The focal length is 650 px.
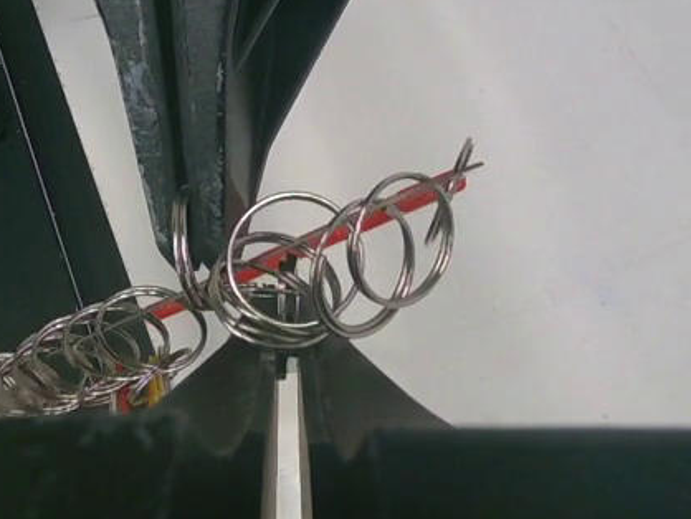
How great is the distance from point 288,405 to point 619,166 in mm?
491

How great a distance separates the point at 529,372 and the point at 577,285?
7.6cm

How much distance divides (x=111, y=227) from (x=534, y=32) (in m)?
0.379

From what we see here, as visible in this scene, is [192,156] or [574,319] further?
[574,319]

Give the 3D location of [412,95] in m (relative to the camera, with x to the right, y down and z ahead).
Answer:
(0.052, -0.130, 0.508)

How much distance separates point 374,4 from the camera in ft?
1.747

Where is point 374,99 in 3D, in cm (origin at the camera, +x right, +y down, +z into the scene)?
(2.2, -12.5, 50.2)

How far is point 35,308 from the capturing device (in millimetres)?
414

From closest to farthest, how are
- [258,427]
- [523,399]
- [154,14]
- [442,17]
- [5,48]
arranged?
[258,427]
[154,14]
[523,399]
[5,48]
[442,17]

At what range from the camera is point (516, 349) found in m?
0.456

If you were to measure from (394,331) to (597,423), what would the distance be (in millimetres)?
148

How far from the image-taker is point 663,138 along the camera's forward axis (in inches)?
20.79

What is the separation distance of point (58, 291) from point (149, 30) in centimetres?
35.5

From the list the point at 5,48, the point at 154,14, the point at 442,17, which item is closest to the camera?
the point at 154,14

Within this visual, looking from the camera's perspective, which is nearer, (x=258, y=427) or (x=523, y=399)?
(x=258, y=427)

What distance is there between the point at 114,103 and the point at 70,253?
0.123m

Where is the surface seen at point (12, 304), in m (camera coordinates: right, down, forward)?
(-0.220, 0.030, 0.411)

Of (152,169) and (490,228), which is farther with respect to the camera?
(490,228)

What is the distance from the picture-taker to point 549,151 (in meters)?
0.509

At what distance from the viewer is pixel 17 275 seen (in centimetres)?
41.8

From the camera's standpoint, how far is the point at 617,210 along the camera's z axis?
501mm

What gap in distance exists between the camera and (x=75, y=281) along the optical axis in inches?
16.82

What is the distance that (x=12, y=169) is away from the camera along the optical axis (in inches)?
17.38
